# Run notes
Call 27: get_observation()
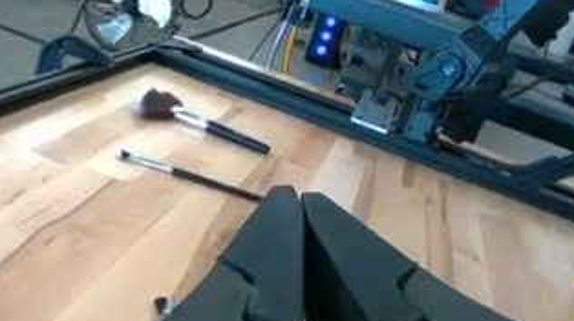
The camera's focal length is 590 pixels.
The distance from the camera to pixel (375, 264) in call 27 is 77 mm.
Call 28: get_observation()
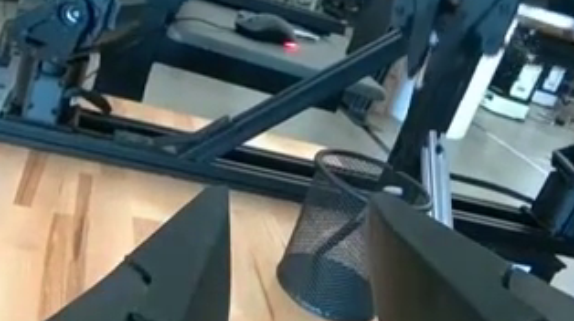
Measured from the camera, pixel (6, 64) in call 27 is 2076 mm away.
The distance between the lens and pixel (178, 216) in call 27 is 364 mm.
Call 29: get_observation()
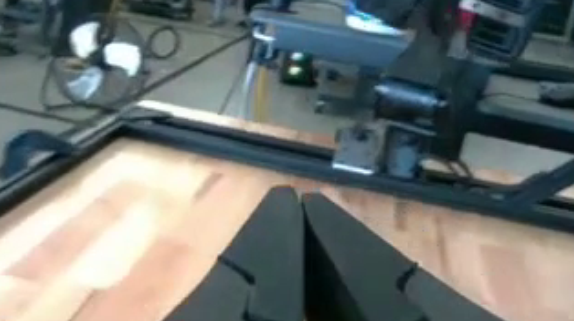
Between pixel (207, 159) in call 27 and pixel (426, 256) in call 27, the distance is 167 mm.
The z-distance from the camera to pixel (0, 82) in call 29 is 3535 mm.
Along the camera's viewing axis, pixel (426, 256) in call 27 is 410 mm out.
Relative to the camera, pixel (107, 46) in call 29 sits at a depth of 3212 mm.
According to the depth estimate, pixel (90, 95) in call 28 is 528 mm from the camera.
